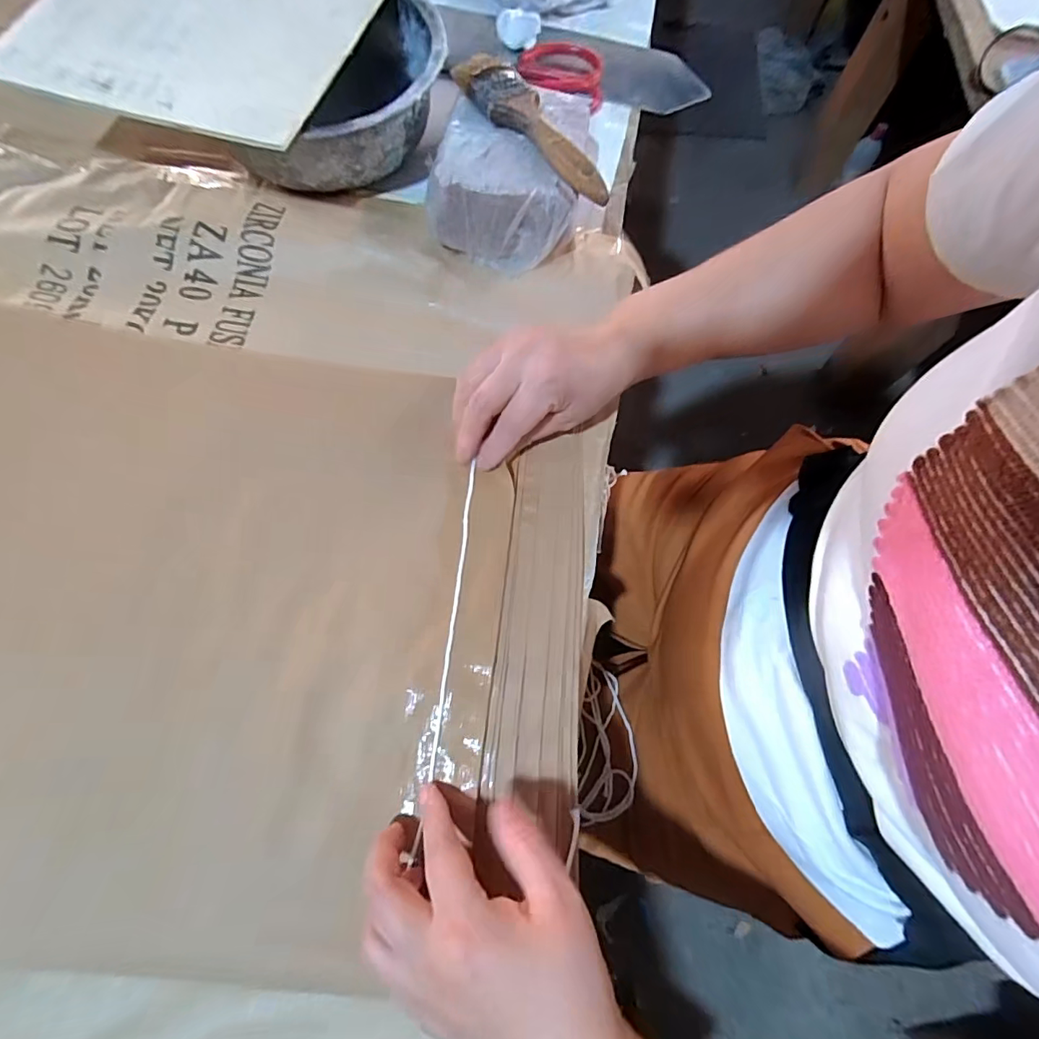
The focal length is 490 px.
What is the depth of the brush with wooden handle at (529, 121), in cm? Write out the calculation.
Opposite edges: (471, 57), (603, 206)
Physical span ≈ 15.5 cm
Apparent span = √((603 - 471)² + (206 - 57)²) = 199 px
Depth = focal length · physical span / apparent span = 490 · 15.5 / 199 = 38.2 cm
